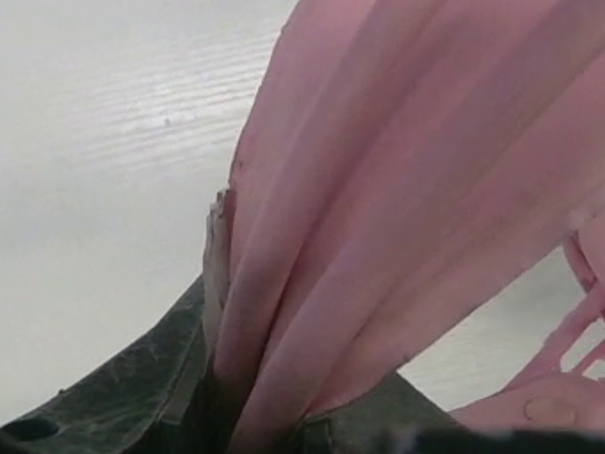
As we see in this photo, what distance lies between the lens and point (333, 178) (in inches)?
3.57

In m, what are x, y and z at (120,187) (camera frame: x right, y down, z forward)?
(-0.104, -0.022, 0.438)

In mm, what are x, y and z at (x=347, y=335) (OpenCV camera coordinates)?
(5, 12, 89)

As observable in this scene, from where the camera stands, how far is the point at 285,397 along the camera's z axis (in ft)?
0.30

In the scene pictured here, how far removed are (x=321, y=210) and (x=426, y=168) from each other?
0.01m

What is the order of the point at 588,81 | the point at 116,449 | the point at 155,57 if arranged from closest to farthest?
the point at 116,449 < the point at 588,81 < the point at 155,57

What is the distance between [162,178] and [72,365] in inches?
4.85

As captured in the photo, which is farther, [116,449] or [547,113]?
[547,113]

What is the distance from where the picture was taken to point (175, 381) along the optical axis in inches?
3.54

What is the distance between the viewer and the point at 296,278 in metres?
0.10

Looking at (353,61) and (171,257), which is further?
(171,257)

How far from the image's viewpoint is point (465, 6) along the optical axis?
0.09 meters

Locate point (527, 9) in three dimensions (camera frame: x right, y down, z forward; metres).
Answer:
(0.025, -0.024, 0.085)

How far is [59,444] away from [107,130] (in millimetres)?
383

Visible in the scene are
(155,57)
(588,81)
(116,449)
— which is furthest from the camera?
(155,57)

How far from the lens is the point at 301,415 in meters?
0.09

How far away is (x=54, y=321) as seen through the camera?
45.2cm

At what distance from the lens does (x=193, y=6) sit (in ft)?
1.38

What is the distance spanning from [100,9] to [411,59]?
374 mm

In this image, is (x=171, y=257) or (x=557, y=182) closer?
(x=557, y=182)

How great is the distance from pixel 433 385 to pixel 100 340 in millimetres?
192

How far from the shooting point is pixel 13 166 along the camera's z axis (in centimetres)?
44.1
